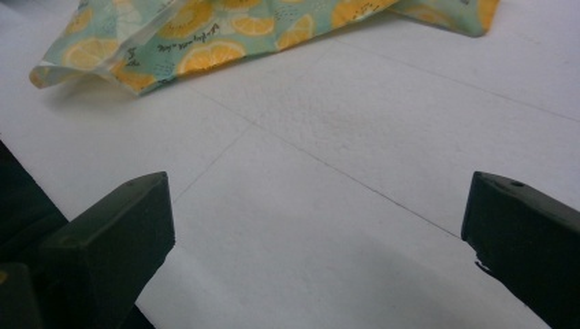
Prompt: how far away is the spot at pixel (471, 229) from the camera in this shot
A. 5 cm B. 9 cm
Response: B

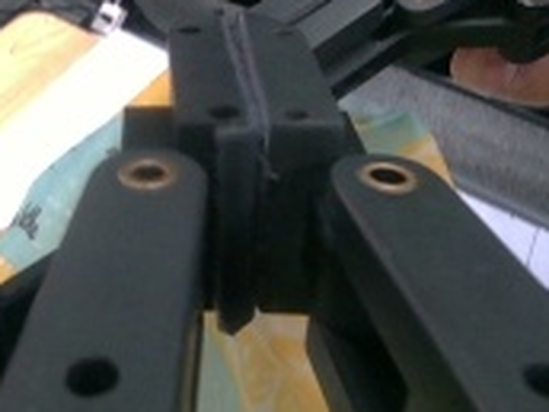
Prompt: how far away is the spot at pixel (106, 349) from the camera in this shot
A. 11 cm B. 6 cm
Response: B

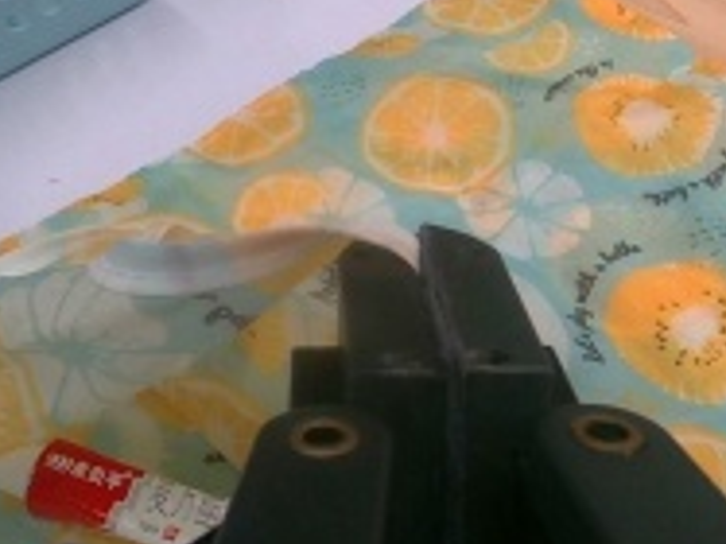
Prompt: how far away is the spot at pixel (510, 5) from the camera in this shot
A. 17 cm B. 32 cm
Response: B

